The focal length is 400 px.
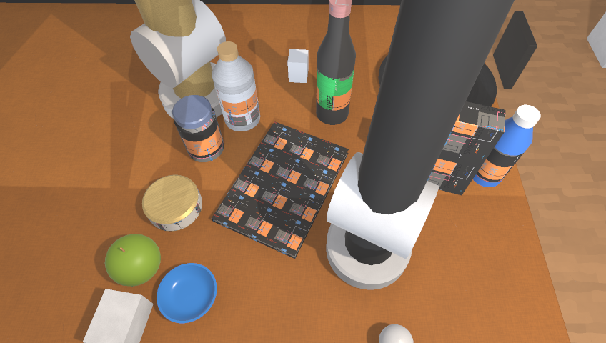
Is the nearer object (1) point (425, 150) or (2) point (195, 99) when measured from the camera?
(1) point (425, 150)

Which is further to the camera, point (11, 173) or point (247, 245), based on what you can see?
point (11, 173)

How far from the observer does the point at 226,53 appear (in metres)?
0.589

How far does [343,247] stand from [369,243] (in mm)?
80

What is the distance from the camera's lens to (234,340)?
0.528m

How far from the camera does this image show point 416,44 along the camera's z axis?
27.1cm

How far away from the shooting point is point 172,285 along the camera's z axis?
0.561 m

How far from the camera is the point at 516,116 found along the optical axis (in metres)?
0.533

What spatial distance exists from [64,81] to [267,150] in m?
0.447

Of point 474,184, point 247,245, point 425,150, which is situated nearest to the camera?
point 425,150

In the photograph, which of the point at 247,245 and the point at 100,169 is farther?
the point at 100,169

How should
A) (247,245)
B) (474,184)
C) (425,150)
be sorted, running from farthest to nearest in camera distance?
(474,184), (247,245), (425,150)

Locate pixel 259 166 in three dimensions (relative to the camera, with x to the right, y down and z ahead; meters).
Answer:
(-0.073, -0.008, 0.658)

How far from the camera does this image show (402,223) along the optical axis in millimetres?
416

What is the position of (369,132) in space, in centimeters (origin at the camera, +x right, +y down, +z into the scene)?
(6.3, -3.7, 37.8)

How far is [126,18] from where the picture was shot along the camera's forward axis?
887 millimetres

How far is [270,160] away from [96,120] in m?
0.341

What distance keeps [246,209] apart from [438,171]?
29.9 centimetres

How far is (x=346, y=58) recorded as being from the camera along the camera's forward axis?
597 mm

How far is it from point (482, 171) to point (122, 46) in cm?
74.4

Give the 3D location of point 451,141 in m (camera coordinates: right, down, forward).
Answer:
(0.201, -0.041, 0.541)

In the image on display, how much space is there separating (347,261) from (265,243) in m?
0.129

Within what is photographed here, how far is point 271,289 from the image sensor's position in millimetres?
563
